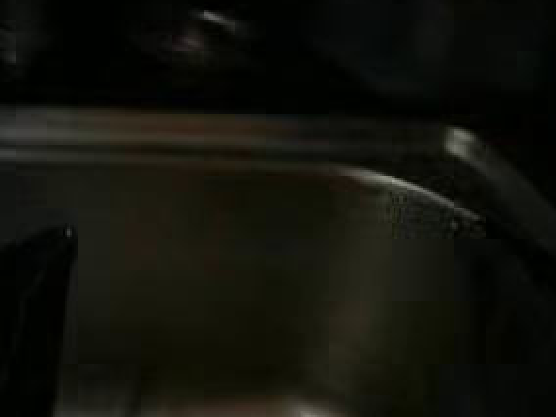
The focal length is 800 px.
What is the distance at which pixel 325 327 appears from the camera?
1.537 ft

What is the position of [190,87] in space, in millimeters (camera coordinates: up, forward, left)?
(70, 439, 49)

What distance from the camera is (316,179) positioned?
42.5cm

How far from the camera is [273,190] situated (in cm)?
42.4

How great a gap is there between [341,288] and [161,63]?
0.164 meters

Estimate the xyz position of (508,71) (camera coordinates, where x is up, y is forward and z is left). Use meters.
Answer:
(0.080, 0.459, -0.131)

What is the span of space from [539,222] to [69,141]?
0.240 metres

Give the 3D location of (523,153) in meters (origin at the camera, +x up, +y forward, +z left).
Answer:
(0.031, 0.439, -0.132)

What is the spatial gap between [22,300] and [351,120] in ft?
1.207

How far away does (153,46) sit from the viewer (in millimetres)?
451

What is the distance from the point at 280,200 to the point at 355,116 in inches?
2.58

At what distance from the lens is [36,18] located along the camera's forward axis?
408mm

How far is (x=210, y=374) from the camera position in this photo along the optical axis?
48.1cm

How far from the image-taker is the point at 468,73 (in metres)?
0.453

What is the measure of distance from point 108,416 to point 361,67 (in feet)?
0.850

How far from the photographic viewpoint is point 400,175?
43.0 cm

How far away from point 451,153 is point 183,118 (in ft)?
0.491

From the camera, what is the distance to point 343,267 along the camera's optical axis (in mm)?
448
